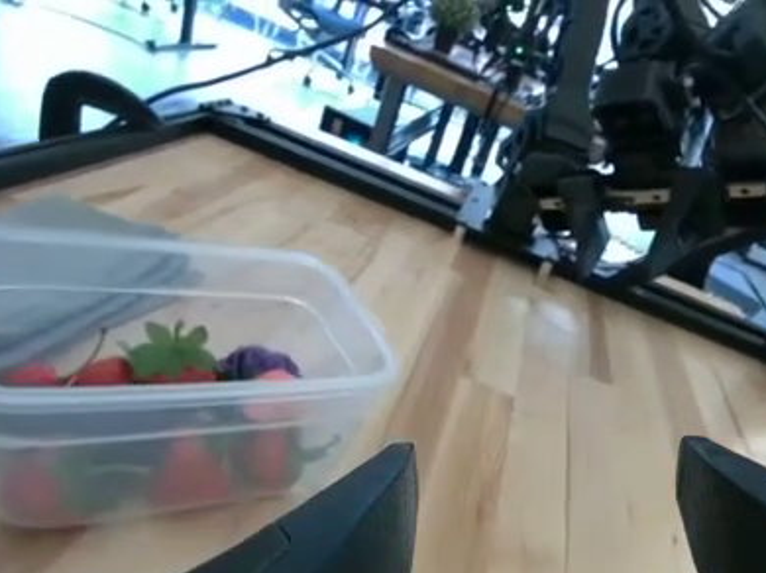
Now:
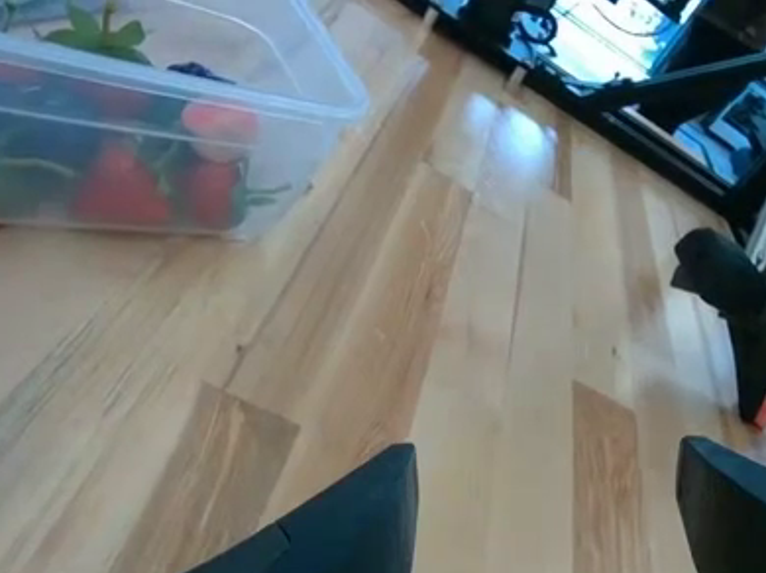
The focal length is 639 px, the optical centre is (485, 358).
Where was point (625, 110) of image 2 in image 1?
[652, 282]
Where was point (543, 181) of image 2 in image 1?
[581, 369]
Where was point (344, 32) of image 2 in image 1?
[381, 265]
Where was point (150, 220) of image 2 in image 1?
[216, 495]
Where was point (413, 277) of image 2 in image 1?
[463, 499]
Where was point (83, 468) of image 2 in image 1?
out of view
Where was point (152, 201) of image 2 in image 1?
[217, 480]
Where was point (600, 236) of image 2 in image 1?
[644, 415]
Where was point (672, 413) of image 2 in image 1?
out of view
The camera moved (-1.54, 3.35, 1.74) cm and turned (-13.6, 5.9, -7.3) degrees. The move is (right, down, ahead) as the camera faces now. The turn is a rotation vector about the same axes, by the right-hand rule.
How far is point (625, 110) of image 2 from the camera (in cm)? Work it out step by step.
Match in image 1: (652, 282)
Lens distortion: small
Corrected for the turn = (652, 282) rotated by (13.6, -5.9, 7.3) degrees = (609, 144)
Parallax in y = 144 - 110 = 34 px
Pixels from centre = 144 - 358 = -214 px
Depth = (focal length * move down - pixels from centre * move ahead) / parallax = (639 * 3.35 - (-214) * 1.74) / 34 = (2140.65 - (-372.36)) / 34 = 2513.01 / 34 = 73.9 cm
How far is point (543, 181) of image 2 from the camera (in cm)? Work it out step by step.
Match in image 1: (581, 369)
Lens distortion: small
Corrected for the turn = (581, 369) rotated by (13.6, -5.9, 7.3) degrees = (523, 224)
Parallax in y = 224 - 181 = 43 px
Pixels from centre = 224 - 358 = -134 px
Depth = (focal length * move down - pixels from centre * move ahead) / parallax = (639 * 3.35 - (-134) * 1.74) / 43 = (2140.65 - (-233.16)) / 43 = 2373.81 / 43 = 55.2 cm
